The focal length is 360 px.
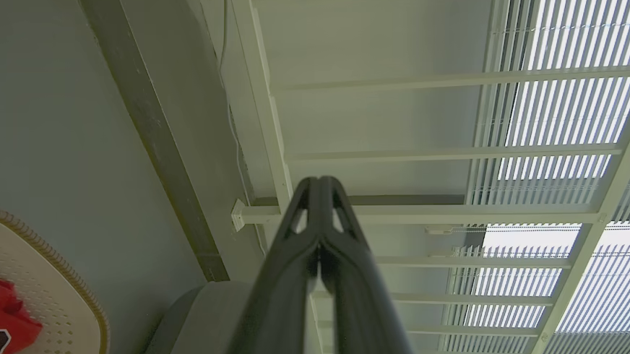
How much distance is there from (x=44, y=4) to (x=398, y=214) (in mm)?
869

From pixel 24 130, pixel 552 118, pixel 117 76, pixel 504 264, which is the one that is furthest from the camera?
pixel 504 264

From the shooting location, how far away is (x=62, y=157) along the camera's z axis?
21.07 inches

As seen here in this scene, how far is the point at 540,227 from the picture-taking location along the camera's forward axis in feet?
3.47

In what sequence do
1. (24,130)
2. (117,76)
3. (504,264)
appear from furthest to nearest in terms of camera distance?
(504,264)
(117,76)
(24,130)

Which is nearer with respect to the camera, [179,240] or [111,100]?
[111,100]

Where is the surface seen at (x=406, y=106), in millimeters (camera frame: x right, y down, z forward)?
(258, -200, 1014)

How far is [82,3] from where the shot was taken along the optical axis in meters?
0.57

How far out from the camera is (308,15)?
89.9 cm

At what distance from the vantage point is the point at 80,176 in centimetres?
57.1

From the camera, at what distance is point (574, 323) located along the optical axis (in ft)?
4.44

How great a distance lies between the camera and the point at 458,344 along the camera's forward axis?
133.9cm

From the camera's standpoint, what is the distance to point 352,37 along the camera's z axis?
0.93 metres

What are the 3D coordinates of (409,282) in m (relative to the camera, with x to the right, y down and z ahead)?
(0.312, 0.353, 1.201)

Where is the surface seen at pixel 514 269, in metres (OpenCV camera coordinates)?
(0.616, 0.286, 1.117)

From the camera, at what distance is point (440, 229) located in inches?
42.02

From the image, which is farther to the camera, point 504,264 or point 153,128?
point 504,264

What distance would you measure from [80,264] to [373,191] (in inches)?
30.46

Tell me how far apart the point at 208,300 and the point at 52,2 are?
1.952 ft

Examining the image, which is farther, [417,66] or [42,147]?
[417,66]

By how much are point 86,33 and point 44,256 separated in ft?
1.32

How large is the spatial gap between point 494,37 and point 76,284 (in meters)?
0.90

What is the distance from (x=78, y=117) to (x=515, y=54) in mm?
892
